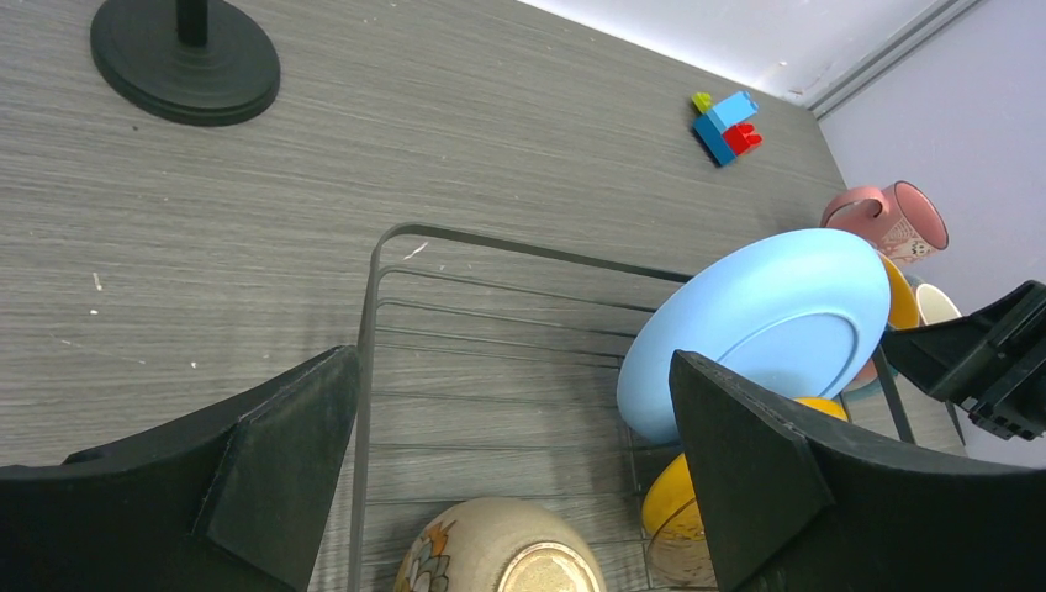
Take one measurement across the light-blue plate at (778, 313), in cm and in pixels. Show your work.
Physical size ≈ 17.6 cm
Edge pixels: (621, 367), (890, 292)
Size in pixels = √((890 − 621)² + (367 − 292)²) = 279 px
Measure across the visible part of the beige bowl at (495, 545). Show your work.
Physical size ≈ 9.1 cm
Edge pixels: (412, 545), (586, 545)
Size in pixels = 586 − 412 = 174 px
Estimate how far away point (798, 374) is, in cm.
35.1
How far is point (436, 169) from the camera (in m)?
0.431
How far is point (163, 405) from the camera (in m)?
0.278
